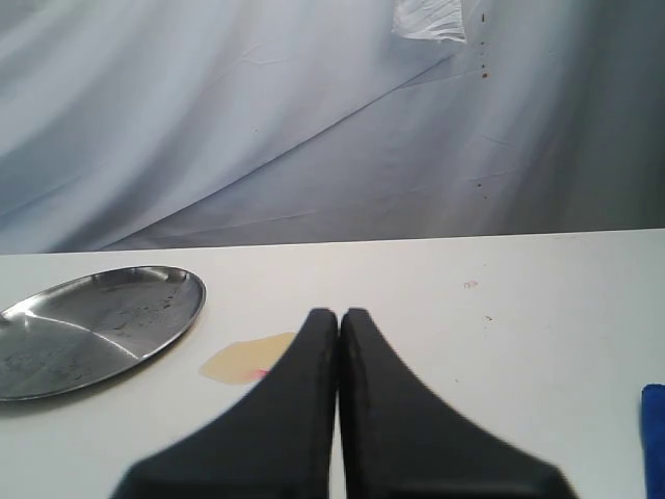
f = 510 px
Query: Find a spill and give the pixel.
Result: x=246, y=357
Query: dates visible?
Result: no
